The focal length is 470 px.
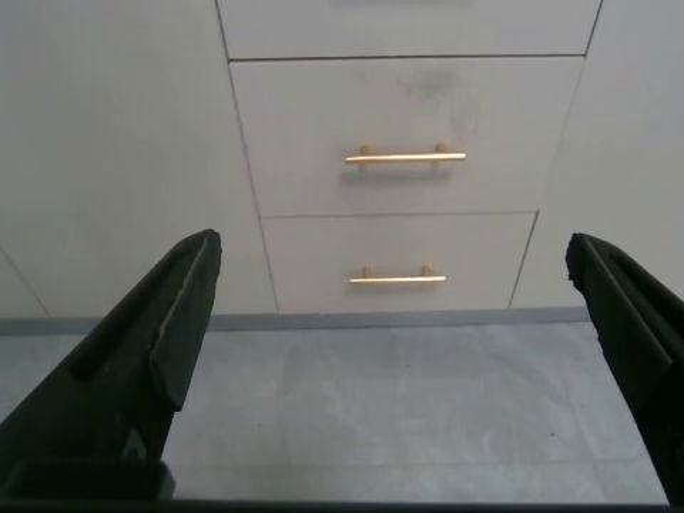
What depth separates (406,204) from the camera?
0.650 m

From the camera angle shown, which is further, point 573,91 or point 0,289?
point 0,289

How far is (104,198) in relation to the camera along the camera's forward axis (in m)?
0.663

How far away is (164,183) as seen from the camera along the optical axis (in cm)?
63.8

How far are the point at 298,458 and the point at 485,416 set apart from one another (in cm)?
31.1

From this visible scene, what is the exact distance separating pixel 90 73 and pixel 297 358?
539 mm

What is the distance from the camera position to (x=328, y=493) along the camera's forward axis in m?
0.690

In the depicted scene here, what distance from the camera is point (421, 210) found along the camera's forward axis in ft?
2.158

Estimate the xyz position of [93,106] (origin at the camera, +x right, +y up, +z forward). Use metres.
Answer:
(-0.291, 0.176, 0.562)

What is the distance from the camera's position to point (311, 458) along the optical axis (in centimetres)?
72.3

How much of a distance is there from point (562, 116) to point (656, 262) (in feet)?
1.122

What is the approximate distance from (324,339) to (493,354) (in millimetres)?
313

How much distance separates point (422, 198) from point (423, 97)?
0.148m

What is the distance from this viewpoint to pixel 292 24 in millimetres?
490

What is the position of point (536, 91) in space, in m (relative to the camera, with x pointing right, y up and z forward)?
(0.224, 0.190, 0.530)

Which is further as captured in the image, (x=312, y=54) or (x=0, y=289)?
(x=0, y=289)

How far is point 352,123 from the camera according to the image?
566 millimetres

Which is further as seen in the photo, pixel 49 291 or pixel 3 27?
pixel 49 291

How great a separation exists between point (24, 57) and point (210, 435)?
0.571m

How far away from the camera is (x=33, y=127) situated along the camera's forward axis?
1.926 feet

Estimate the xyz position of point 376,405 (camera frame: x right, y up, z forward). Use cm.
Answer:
(5.9, -25.0, 78.8)
